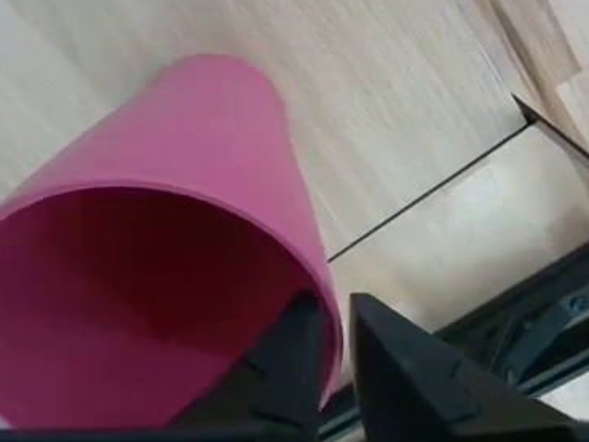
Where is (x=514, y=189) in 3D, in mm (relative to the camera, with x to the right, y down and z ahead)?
(118, -17, 277)

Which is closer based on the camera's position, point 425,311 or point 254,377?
point 254,377

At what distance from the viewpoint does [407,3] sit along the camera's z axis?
205 millimetres

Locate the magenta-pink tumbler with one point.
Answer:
(131, 243)

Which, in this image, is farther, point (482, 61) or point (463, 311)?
point (463, 311)

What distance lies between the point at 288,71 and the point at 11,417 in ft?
0.535

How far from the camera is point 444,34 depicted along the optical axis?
0.692ft

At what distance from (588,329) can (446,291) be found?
0.292ft

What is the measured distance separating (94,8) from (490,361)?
26.8 cm

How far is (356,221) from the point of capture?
0.259 m

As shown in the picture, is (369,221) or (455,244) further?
(455,244)

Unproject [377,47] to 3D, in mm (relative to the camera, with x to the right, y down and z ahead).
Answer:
(34, -71, 213)

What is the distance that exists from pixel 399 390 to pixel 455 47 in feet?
0.573

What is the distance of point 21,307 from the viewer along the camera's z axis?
4.64 inches

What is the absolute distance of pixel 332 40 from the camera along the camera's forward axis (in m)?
0.212

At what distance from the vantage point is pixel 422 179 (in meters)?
0.247

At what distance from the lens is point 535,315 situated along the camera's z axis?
11.66 inches

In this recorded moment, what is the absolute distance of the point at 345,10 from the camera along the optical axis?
0.674 ft
